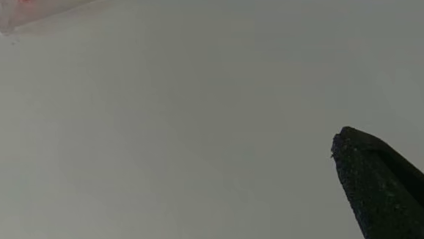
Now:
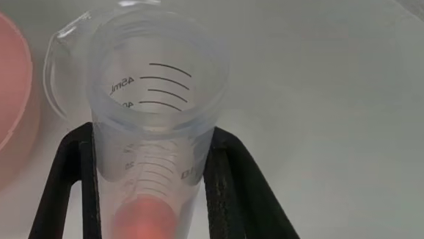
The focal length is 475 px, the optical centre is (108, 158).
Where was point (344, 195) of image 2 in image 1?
out of view
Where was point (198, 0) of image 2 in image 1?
out of view
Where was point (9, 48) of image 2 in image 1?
out of view
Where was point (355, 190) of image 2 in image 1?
out of view
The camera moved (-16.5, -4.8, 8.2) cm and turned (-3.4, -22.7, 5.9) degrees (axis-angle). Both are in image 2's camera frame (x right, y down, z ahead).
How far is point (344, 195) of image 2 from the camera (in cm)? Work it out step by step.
In image 1: out of view, so can't triangulate
Depth: about 28.5 cm
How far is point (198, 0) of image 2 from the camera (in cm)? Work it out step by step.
In image 1: out of view, so can't triangulate
Depth: about 36.9 cm
